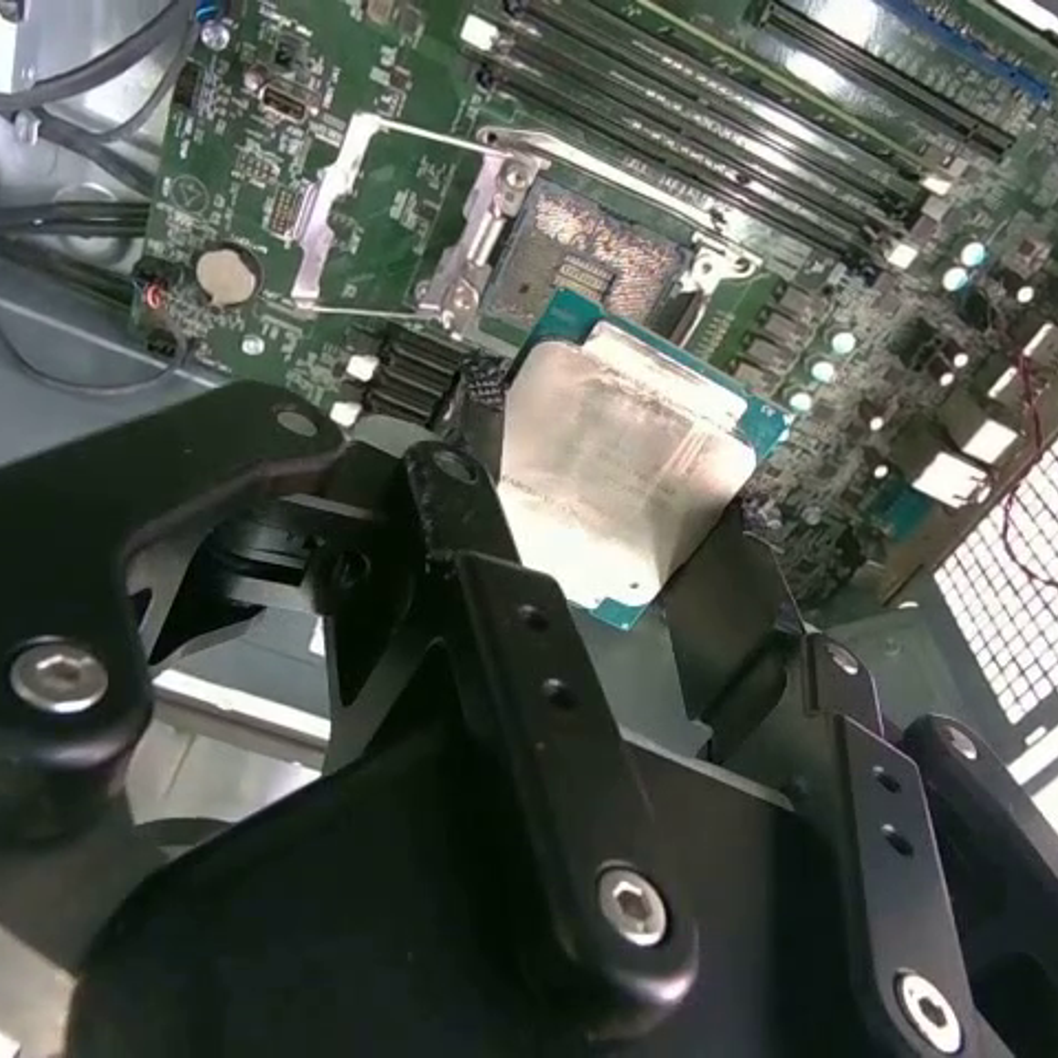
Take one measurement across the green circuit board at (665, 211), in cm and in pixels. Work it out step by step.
Physical span ≈ 27.5 cm
Edge pixels: (231, 42), (1003, 343)
Apparent span = √((1003 - 231)² + (343 - 42)²) = 829 px
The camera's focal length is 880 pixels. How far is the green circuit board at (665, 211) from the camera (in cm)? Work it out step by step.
Depth = focal length × physical span / apparent span = 880 × 27.5 / 829 = 29.2 cm
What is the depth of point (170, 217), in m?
0.294
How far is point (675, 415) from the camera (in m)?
0.139
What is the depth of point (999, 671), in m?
0.283
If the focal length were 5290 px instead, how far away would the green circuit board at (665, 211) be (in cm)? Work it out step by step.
Depth = focal length × physical span / apparent span = 5290 × 27.5 / 829 = 175.5 cm
